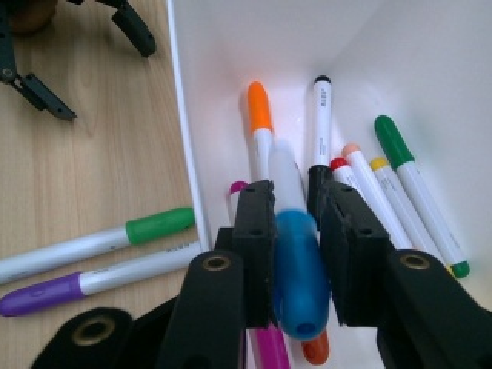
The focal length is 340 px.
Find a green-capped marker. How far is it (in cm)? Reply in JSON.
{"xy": [392, 142], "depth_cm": 26.1}
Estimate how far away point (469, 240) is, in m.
0.230
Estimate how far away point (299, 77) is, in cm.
28.2
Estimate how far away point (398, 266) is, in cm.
6.9
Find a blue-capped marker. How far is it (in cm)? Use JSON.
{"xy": [302, 288], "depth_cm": 8.6}
